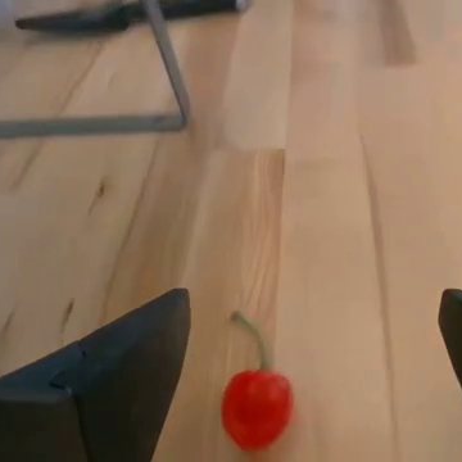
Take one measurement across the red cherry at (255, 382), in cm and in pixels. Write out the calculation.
True size ≈ 2.2 cm
Edges: (229, 380), (291, 387)
Size in pixels = √((291 − 229)² + (387 − 380)²) = 62 px
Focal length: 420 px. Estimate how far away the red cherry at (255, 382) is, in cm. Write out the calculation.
Distance = focal length × true size ÷ size in pixels = 420 × 2.2 ÷ 62 = 14.9 cm
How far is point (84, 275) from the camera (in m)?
0.197
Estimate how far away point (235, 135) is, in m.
0.250
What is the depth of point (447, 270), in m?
0.181
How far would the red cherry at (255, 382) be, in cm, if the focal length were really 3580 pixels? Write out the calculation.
Distance = focal length × true size ÷ size in pixels = 3580 × 2.2 ÷ 62 = 127.0 cm
